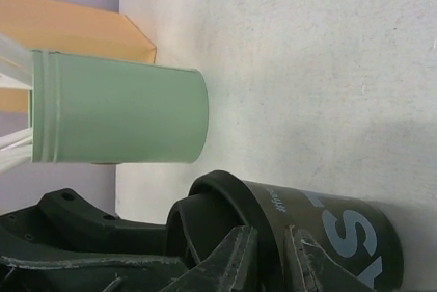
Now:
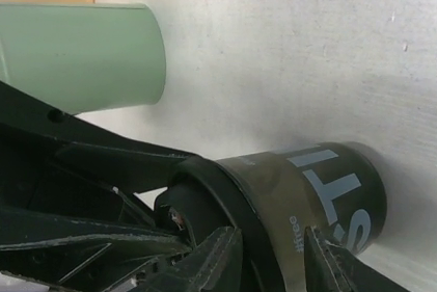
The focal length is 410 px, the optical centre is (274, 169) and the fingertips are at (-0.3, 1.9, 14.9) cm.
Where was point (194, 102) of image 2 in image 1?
[231, 156]
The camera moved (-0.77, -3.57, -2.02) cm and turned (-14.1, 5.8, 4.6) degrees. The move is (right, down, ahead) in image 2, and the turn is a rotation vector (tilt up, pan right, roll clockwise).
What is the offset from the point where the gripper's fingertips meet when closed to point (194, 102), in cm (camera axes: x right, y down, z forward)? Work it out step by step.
Match in image 1: (231, 156)
Lens distortion: small
Without the rotation = (231, 156) rotated by (14.1, -5.8, -4.6) degrees = (181, 57)
Disparity in y = 57 − 102 = -45 px
Pixels from centre = 57 − 169 = -112 px
Depth = (focal length × move down − pixels from centre × move ahead) ÷ disparity = (410 × (-3.57) − (-112) × (-2.02)) ÷ (-45) = (-1463.7 − 226.24) ÷ (-45) = -1689.94 ÷ (-45) = 37.6 cm
Right of the camera = (x − centre x) × depth ÷ focal length = (194 − 274) × 37.6 ÷ 410 = -7.3 cm
Down from the camera = (y − centre y) × depth ÷ focal length = (102 − 169) × 37.6 ÷ 410 = -6.1 cm
From the fingertips = (right, down, depth) − fingertips = (-7.3, -6.1, 37.6) − (-0.3, 1.9, 14.9) = (-7.0, -8.0, 22.7) cm
Is that point where the fingertips would close? no
